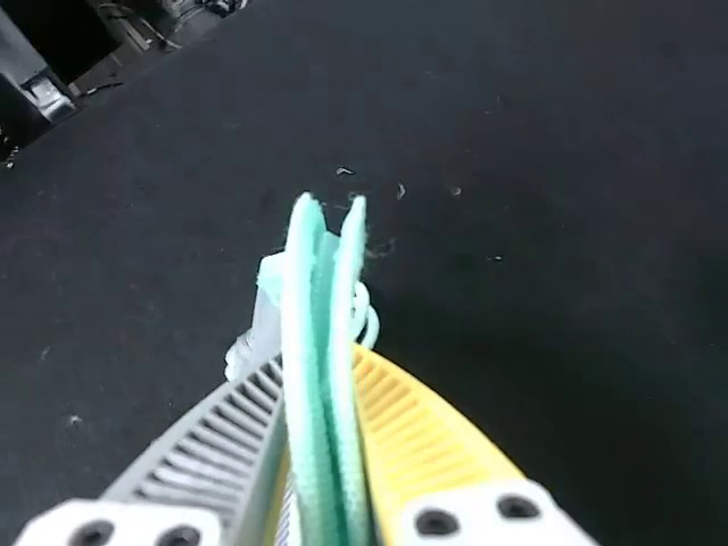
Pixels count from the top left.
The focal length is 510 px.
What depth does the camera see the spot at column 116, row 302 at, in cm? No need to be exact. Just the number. 31
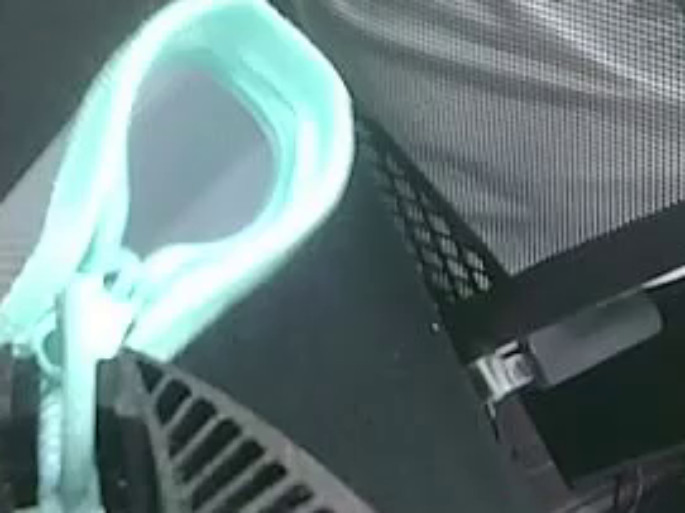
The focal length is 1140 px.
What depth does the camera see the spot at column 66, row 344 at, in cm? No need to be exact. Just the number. 13
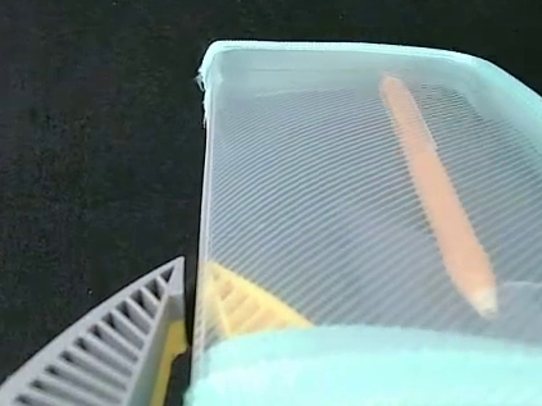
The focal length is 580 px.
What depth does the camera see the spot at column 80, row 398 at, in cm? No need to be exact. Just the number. 9
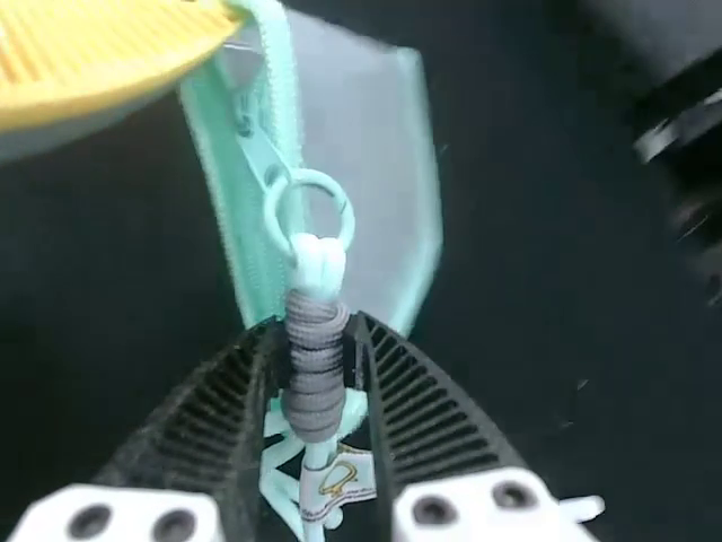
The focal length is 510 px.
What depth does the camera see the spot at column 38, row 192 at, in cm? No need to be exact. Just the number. 26
